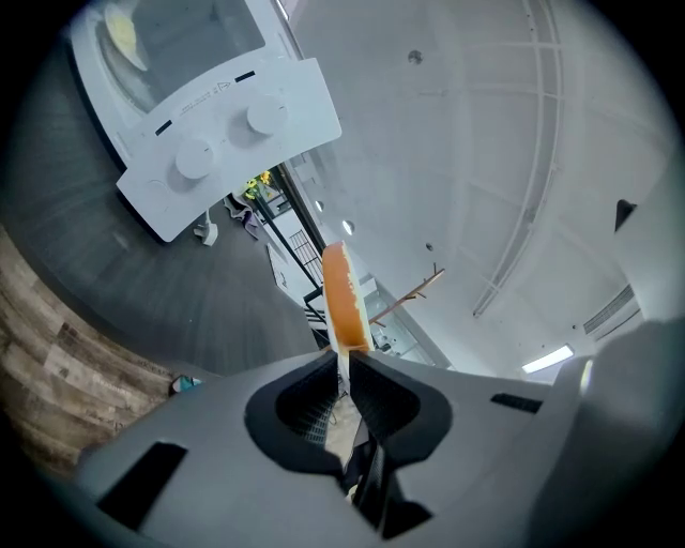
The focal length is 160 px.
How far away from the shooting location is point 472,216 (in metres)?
2.26

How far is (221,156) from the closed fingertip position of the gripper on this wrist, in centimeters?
20.5

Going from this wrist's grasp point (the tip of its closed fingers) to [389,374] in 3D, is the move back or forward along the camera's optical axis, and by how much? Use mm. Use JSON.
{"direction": "back", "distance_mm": 38}

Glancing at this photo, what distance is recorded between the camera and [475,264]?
8.757ft

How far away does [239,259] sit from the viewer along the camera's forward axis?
34.5cm

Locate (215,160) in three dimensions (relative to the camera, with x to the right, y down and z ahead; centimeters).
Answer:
(-11.8, -10.7, 11.0)

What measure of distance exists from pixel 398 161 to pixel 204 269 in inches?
151.10

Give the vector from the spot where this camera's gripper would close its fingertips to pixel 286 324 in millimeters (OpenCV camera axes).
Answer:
(-153, 82, 293)

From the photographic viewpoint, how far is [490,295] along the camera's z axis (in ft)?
8.36

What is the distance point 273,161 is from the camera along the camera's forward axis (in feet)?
0.46

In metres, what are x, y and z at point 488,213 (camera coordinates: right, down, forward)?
(2.331, -0.956, 1.960)

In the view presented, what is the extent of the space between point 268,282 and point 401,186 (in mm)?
3798

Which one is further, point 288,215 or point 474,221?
point 288,215

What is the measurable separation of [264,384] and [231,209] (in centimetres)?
53.6

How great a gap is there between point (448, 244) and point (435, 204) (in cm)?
89.7

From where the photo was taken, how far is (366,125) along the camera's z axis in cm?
285.8

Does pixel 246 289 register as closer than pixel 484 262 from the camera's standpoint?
Yes

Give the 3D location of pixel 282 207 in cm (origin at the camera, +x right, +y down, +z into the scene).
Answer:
(-250.0, -279.8, 629.2)

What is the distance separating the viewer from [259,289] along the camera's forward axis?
0.37m

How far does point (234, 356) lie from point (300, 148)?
26.0 centimetres

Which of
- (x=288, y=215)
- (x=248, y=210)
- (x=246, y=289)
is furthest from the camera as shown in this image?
(x=288, y=215)

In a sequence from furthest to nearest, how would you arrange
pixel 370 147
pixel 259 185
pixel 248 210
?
pixel 370 147 → pixel 259 185 → pixel 248 210

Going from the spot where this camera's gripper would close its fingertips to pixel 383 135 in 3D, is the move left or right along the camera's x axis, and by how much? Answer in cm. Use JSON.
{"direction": "right", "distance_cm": 87.7}

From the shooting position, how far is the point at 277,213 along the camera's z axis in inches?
250.09

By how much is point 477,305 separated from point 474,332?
2.126 ft

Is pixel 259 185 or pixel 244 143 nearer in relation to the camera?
pixel 244 143

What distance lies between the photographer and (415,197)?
10.289ft
